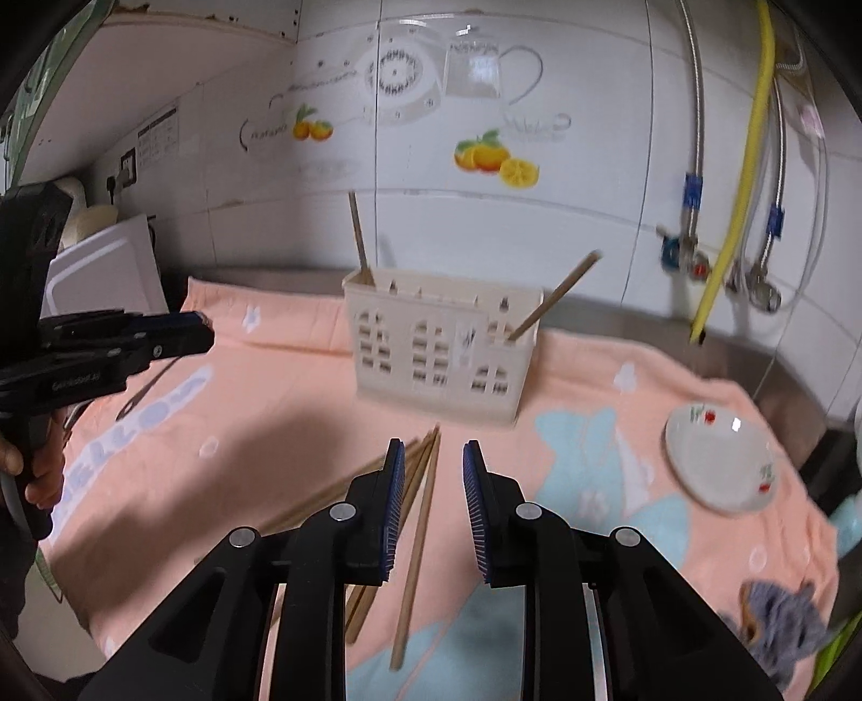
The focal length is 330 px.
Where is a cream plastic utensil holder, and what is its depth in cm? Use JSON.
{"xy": [432, 346], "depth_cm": 31.5}
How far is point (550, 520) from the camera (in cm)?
7.3
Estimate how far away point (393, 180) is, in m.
0.361
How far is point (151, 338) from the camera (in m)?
0.132
